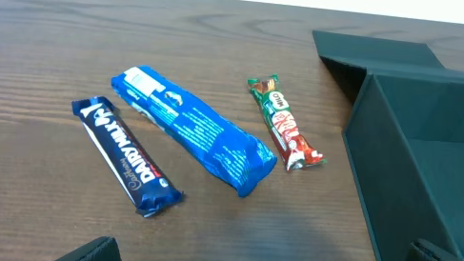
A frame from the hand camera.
Along the tool axis, the blue chocolate bar at (232, 154) sits beyond the tool tip by 0.156 metres.
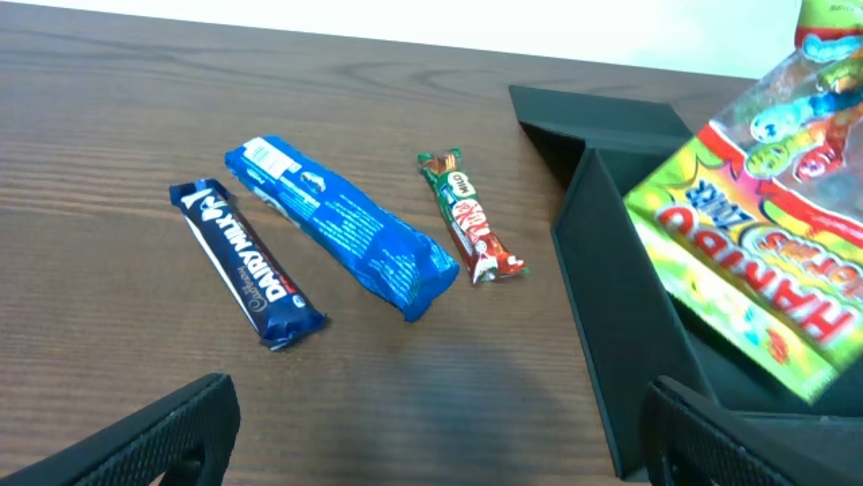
Along the tool axis, the blue chocolate bar at (402, 267) sits beyond the tool tip by 0.152 metres.
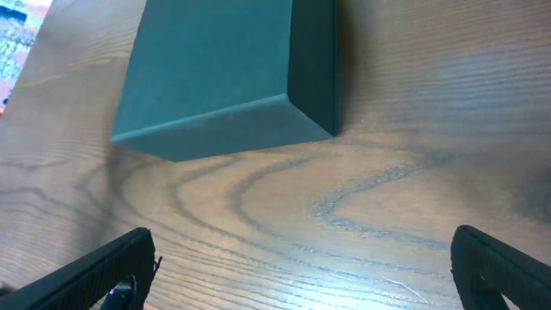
Along the tool axis, the dark teal-green matte box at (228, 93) sits beyond the tool tip by 0.146 metres.
